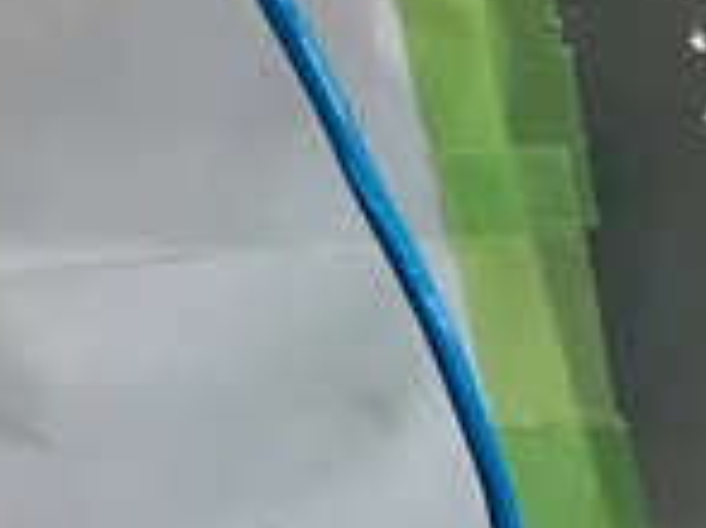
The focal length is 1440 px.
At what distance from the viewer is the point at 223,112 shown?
16.67 inches

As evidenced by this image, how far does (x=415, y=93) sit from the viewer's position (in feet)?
1.29

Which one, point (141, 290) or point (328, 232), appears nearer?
point (328, 232)

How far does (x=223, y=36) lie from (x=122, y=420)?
0.16 metres

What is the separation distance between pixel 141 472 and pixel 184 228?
0.355 ft

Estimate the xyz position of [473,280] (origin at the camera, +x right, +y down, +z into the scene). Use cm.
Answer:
(3.4, 0.5, 41.7)

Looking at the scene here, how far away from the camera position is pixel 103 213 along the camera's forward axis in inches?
18.31

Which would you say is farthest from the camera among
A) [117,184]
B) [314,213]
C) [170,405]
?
[170,405]

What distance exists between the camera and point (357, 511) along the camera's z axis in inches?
19.01

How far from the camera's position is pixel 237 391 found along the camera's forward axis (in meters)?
0.48

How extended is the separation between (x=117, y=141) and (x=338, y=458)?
4.73 inches

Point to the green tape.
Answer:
[487,189]

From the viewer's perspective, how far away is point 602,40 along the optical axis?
36.6 centimetres

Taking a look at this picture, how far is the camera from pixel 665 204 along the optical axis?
0.38 meters

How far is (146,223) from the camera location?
45.8 cm

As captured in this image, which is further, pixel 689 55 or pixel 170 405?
pixel 170 405

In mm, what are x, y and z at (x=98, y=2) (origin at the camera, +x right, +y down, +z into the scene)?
(-69, -71, 423)

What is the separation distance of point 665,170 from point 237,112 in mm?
122
